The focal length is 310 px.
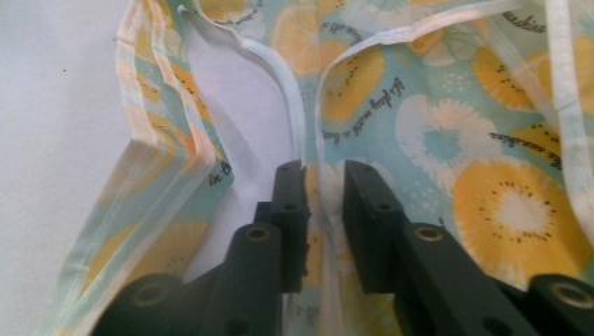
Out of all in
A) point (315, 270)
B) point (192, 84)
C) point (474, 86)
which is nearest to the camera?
point (315, 270)

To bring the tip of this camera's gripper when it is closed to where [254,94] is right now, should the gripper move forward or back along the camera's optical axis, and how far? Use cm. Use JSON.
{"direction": "forward", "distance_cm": 3.3}

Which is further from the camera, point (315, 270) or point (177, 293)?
point (315, 270)

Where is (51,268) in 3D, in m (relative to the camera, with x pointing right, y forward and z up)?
(-0.092, 0.113, -0.038)

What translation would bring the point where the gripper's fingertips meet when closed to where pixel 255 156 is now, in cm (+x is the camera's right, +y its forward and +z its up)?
(-2.6, 1.6, 1.1)

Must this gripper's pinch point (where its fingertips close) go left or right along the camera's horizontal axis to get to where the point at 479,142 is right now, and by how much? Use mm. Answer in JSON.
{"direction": "right", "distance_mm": 52}

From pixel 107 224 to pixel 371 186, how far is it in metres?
0.068

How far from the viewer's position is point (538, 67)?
10.4 cm

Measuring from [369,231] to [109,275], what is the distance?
6.6cm

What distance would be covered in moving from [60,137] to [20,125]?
0.026m

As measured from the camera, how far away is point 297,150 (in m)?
0.109

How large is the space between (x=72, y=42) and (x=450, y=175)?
0.214 meters

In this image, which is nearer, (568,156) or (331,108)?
(568,156)

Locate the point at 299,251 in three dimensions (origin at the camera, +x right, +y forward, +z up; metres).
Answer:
(0.001, 0.074, -0.020)

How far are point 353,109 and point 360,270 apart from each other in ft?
0.194

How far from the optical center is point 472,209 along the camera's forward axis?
0.089m

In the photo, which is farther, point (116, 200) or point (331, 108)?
point (331, 108)

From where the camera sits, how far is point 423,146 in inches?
3.94

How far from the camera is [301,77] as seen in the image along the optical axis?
137mm

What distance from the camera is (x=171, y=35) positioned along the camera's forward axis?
6.03 inches

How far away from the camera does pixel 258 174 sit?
4.85 inches

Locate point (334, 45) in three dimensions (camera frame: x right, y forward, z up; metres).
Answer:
(0.017, 0.137, 0.055)

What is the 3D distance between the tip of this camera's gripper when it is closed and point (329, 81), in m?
0.045

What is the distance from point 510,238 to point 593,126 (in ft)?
0.123

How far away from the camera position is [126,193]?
0.074 meters

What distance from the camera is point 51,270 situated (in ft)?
0.369

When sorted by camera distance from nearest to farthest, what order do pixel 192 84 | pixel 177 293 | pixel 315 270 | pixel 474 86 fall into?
pixel 177 293 → pixel 315 270 → pixel 474 86 → pixel 192 84
